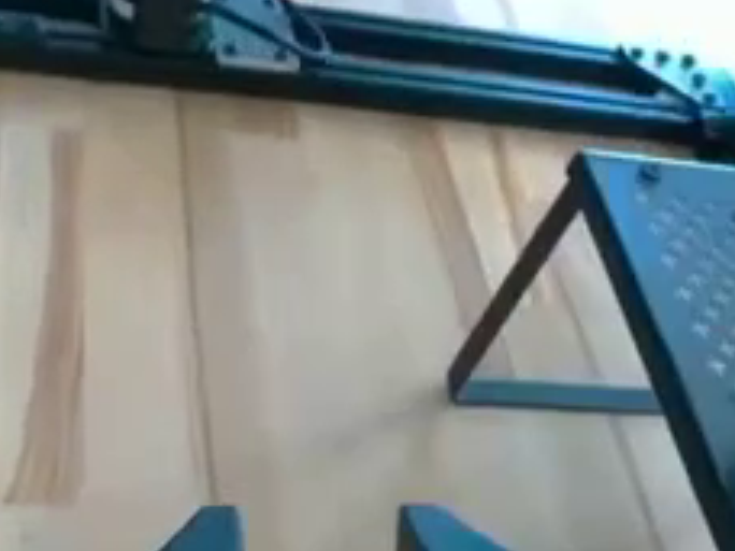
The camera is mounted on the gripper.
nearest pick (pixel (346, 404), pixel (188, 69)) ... pixel (346, 404)
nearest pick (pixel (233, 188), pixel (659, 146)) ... pixel (233, 188)
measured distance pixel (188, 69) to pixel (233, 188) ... 87 millimetres
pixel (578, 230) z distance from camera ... 644 millimetres
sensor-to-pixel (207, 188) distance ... 574 millimetres
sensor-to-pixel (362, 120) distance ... 655 millimetres
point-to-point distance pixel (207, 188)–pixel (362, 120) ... 124 millimetres
